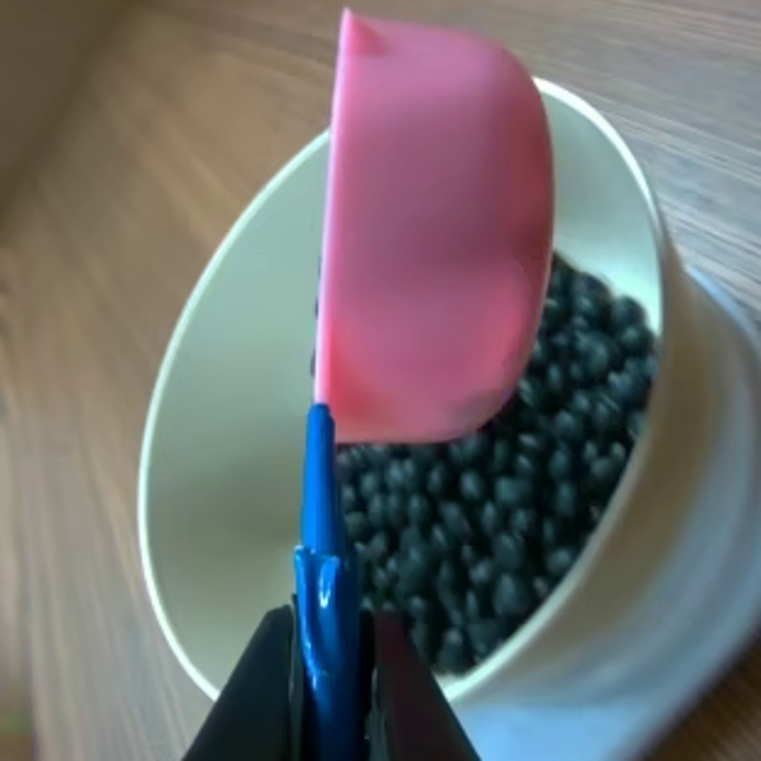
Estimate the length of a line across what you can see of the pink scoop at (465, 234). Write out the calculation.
Actual size ≈ 3.7 cm
Endpoints: (327, 224), (551, 241)
Apparent size = √((551 − 327)² + (241 − 224)²) = 225 px
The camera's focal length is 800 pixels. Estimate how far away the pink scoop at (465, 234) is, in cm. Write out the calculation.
Distance from the camera = focal length × actual size ÷ apparent size = 800 × 3.7 ÷ 225 = 13.2 cm
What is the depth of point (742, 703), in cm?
19.8
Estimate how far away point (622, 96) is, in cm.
29.5
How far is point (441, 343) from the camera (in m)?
0.128
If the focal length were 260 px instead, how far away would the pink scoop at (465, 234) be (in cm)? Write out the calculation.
Distance from the camera = focal length × actual size ÷ apparent size = 260 × 3.7 ÷ 225 = 4.3 cm
